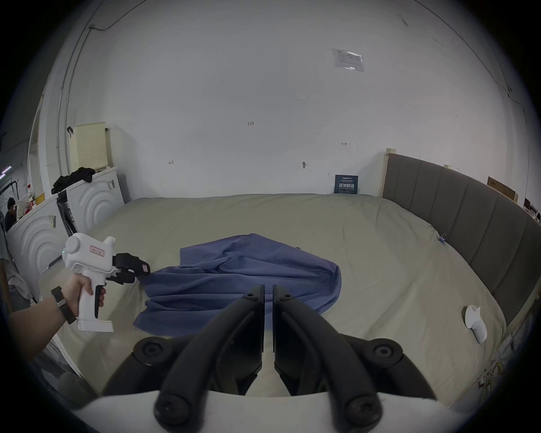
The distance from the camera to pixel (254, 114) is 878 mm.
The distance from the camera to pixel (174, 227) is 639 mm.
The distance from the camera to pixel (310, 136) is 920 mm.
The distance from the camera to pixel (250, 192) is 1099 mm.
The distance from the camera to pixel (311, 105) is 830 mm.
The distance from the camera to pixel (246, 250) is 450 mm.
